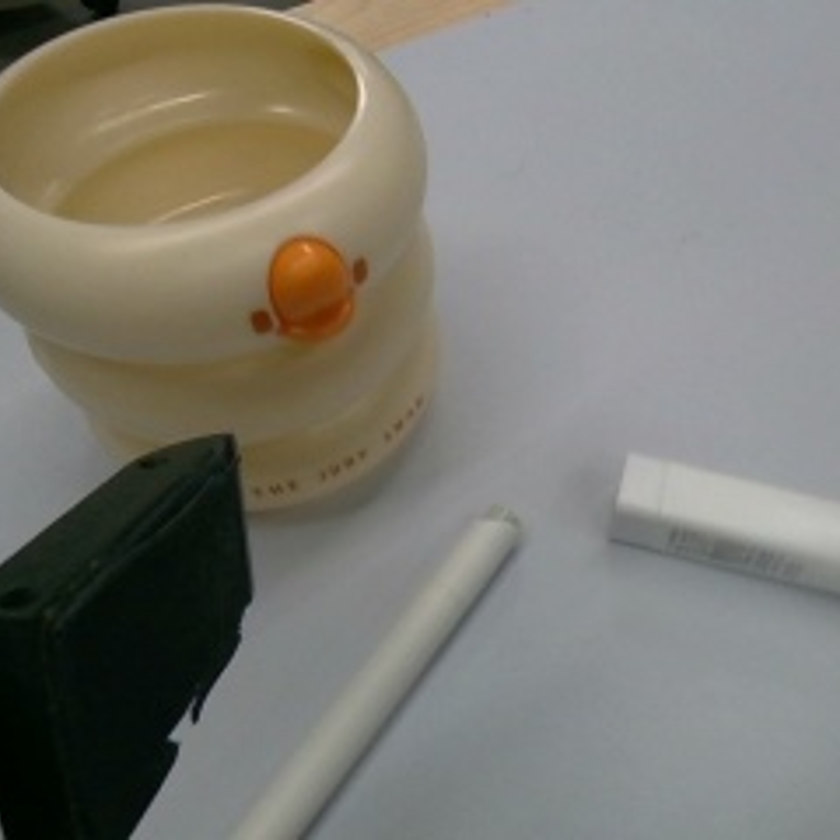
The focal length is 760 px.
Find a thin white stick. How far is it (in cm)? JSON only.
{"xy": [393, 673], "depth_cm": 18.4}
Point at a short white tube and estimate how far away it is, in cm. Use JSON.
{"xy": [768, 530], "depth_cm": 19.7}
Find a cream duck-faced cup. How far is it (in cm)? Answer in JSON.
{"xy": [197, 246], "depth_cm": 14.0}
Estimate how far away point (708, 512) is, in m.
0.200
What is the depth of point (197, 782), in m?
0.178
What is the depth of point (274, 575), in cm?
20.8
